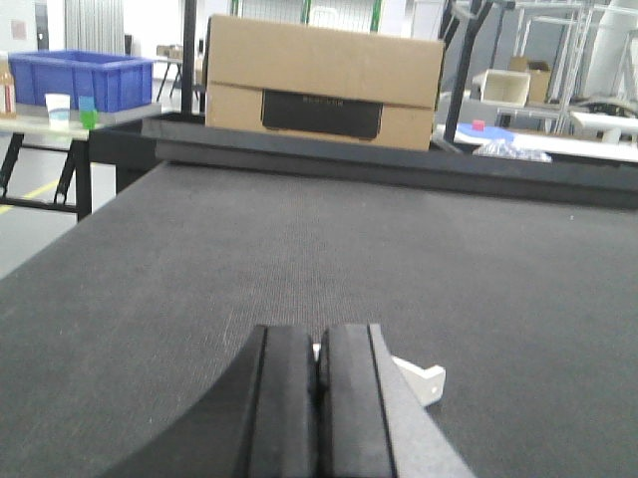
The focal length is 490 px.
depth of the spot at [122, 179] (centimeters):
131.7
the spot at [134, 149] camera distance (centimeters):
130.4
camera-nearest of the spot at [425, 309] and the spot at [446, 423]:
spot at [446, 423]
